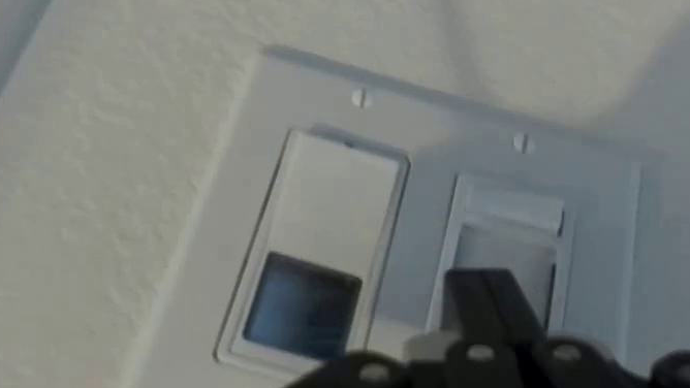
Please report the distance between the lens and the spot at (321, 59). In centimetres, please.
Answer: 22.4 cm
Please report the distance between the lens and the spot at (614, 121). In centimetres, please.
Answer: 22.9 cm
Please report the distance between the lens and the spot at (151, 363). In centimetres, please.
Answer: 17.1 cm
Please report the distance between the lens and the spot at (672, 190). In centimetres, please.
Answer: 22.0 cm
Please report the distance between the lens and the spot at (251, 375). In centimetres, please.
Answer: 17.2 cm
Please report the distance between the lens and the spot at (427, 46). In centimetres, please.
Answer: 23.2 cm
